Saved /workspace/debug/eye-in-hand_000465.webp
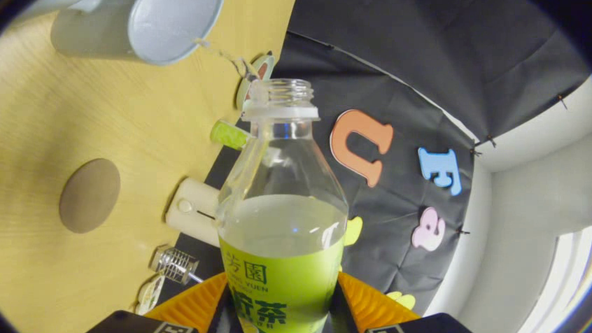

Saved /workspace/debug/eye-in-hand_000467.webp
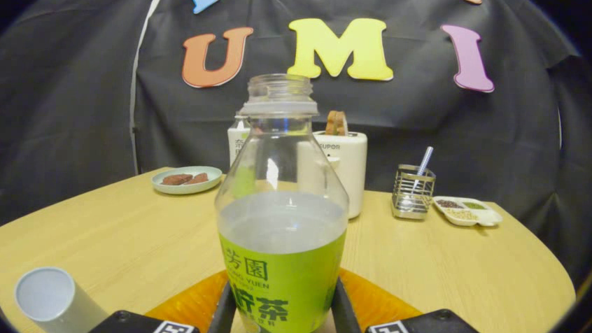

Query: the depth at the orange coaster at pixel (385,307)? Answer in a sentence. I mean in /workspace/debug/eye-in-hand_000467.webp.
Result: Relative to the camera, the orange coaster at pixel (385,307) sits at a depth of 8.6 cm.
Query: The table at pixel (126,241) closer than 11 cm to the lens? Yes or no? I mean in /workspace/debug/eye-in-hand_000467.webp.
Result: No.
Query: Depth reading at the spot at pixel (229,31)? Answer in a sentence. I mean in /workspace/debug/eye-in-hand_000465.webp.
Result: Looking through the camera, the spot at pixel (229,31) is about 35.2 cm away.
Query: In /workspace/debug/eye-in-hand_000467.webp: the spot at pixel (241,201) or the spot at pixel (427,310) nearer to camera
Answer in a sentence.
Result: Comparing the spot at pixel (241,201) with the spot at pixel (427,310), the nearer to the camera is the spot at pixel (241,201).
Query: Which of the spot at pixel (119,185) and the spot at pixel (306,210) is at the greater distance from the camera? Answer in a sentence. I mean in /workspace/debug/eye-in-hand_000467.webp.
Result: When the spot at pixel (119,185) and the spot at pixel (306,210) are compared by camera distance, the farther is the spot at pixel (119,185).
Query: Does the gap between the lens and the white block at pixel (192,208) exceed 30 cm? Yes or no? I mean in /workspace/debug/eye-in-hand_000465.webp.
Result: Yes.
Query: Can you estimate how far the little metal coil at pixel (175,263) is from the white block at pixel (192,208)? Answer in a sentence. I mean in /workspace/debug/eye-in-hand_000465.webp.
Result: The direct distance between the white block at pixel (192,208) and the little metal coil at pixel (175,263) works out to 20.3 cm.
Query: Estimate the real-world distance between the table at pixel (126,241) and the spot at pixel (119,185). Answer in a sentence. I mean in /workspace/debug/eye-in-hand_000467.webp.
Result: Measured point to point, the table at pixel (126,241) and the spot at pixel (119,185) are 39.4 cm apart.
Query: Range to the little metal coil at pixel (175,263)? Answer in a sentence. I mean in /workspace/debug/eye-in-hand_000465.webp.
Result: The estimated depth of the little metal coil at pixel (175,263) from the camera is 46.6 cm.
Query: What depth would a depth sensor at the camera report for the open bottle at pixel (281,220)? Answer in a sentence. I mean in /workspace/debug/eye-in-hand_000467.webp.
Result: Measured from the camera, the open bottle at pixel (281,220) is 8.7 cm away.
